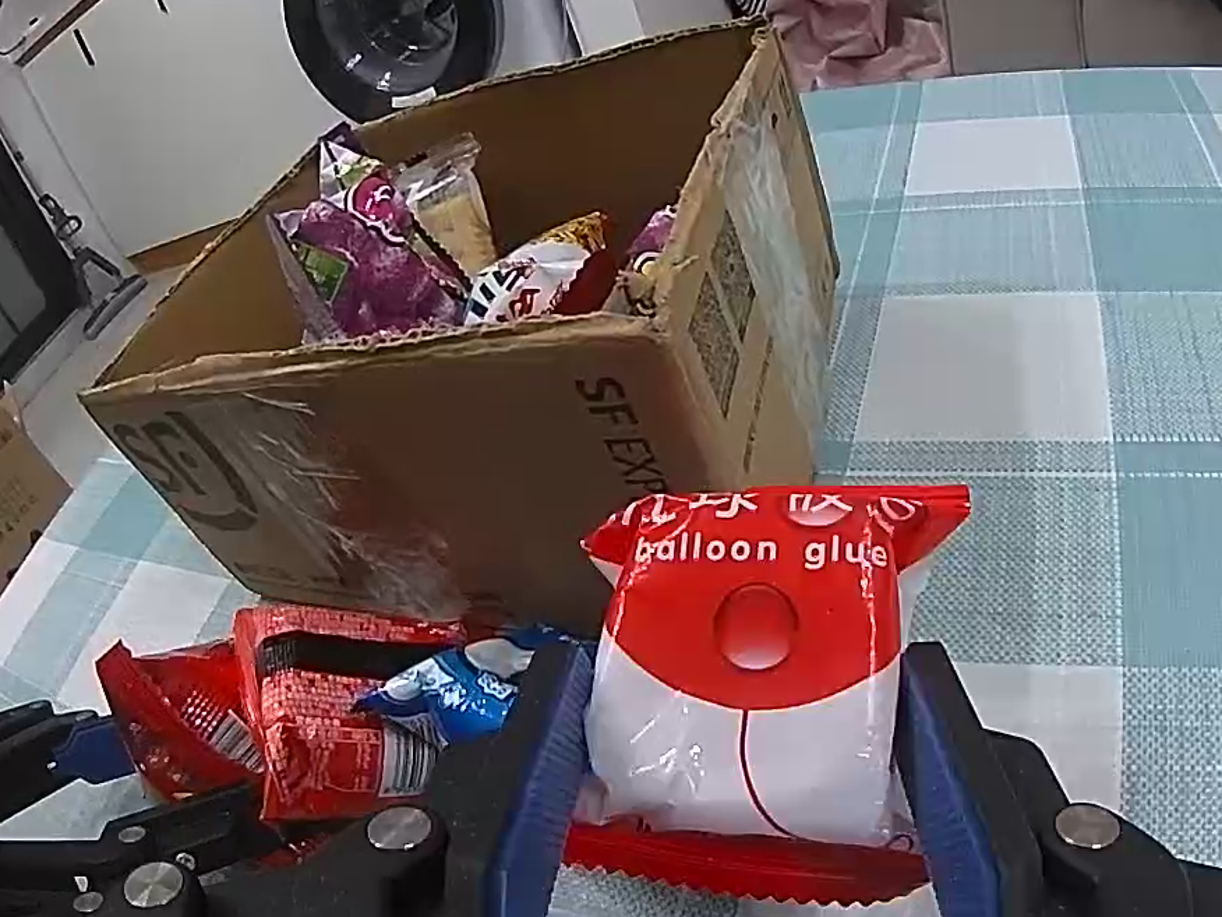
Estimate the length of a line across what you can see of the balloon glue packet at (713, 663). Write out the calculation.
Real size ≈ 4.2 cm
Edge pixels: (594, 660), (898, 668)
Size in the image = √((898 - 594)² + (668 - 660)²) = 304 px
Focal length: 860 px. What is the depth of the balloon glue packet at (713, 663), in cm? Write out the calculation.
Distance from the camera = focal length · real size / size in the image = 860 · 4.2 / 304 = 11.9 cm
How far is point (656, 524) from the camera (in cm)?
12.8
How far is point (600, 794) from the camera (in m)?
0.11
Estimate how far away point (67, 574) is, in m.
0.33
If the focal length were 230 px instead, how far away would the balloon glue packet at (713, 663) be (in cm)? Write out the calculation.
Distance from the camera = focal length · real size / size in the image = 230 · 4.2 / 304 = 3.2 cm
